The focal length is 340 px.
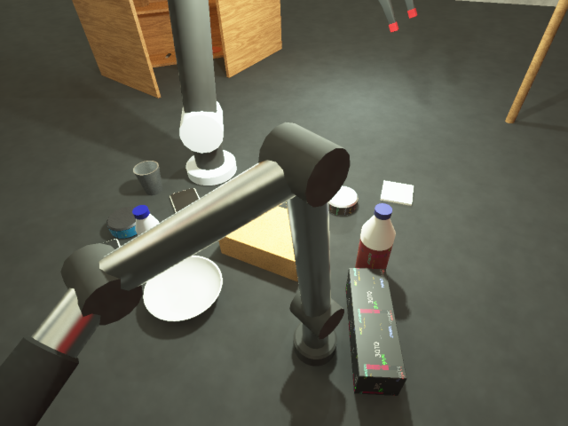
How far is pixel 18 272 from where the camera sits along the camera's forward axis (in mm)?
772

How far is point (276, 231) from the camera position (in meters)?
0.745

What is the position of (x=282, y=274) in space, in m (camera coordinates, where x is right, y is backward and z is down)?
(-0.003, -0.734, 0.133)

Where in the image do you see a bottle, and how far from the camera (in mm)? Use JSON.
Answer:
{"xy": [376, 240], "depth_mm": 622}

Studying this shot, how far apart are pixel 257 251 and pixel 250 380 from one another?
246mm

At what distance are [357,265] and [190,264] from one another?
1.175 feet

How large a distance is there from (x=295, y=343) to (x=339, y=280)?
186 millimetres

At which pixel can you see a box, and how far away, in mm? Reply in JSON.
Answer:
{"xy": [374, 334], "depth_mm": 561}

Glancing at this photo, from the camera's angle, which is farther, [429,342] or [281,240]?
[281,240]

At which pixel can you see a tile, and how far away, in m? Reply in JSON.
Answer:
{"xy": [397, 193], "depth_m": 0.917}

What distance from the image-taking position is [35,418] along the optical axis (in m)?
0.295

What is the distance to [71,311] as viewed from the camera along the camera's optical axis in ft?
1.063

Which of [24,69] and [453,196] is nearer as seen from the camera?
[453,196]

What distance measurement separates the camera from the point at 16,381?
28.8 cm

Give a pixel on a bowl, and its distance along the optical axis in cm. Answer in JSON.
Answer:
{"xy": [184, 289], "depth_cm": 71.7}

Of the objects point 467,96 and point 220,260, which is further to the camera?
point 467,96

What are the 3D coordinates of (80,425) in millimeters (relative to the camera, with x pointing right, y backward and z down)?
(-323, -541, 337)

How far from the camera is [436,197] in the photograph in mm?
909

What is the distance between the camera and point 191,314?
0.665 metres

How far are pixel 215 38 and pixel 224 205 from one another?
1.802m

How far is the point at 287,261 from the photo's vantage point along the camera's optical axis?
2.278 feet
